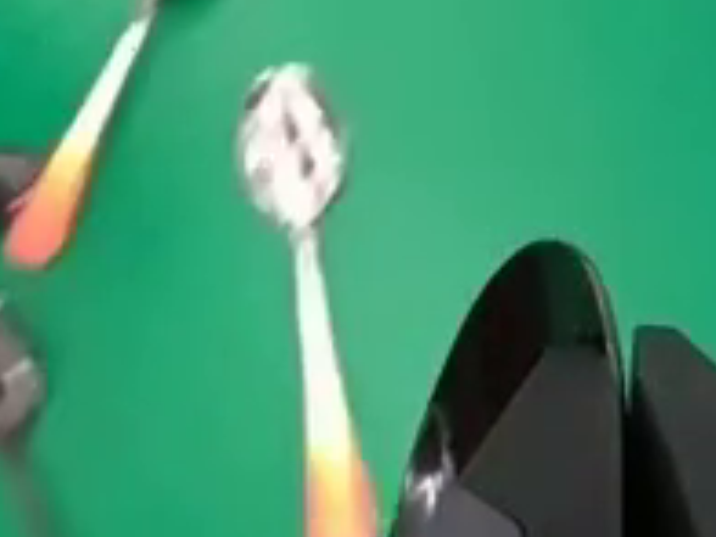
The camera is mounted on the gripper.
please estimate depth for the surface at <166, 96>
The depth is 45.2 centimetres.
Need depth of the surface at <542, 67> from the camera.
About 44.8 centimetres from the camera.
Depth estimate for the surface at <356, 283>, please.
Roughly 42.0 centimetres.
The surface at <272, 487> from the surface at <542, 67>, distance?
Close to 18.6 centimetres.
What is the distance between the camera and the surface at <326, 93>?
The camera is 44.9 centimetres from the surface at <326, 93>.
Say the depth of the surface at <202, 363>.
Roughly 41.2 centimetres.
